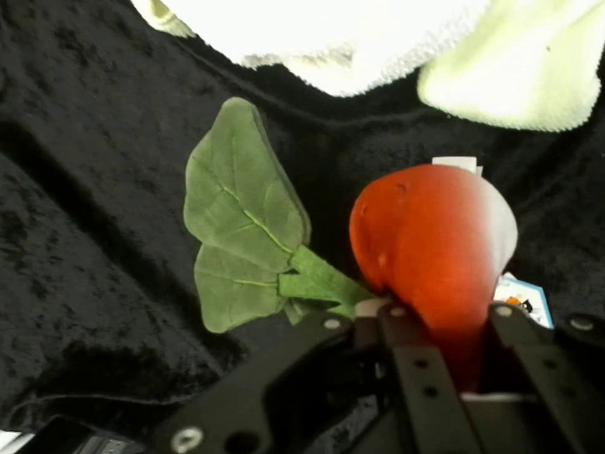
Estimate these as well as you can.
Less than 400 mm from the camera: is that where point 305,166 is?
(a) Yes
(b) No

(a)

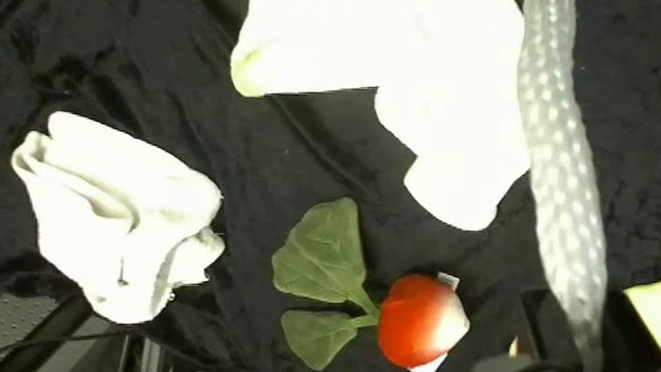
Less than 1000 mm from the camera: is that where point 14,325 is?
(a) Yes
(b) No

(b)

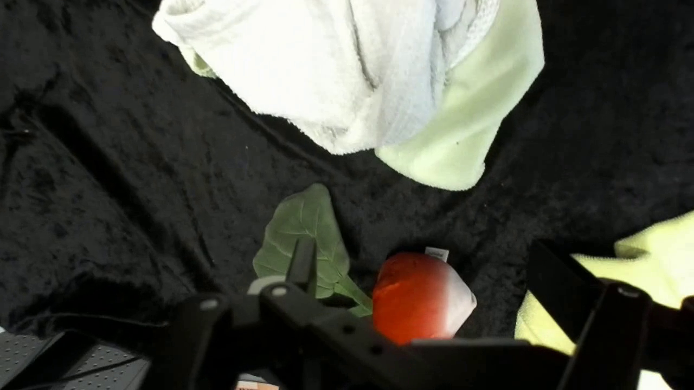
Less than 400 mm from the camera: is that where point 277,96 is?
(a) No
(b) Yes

(b)

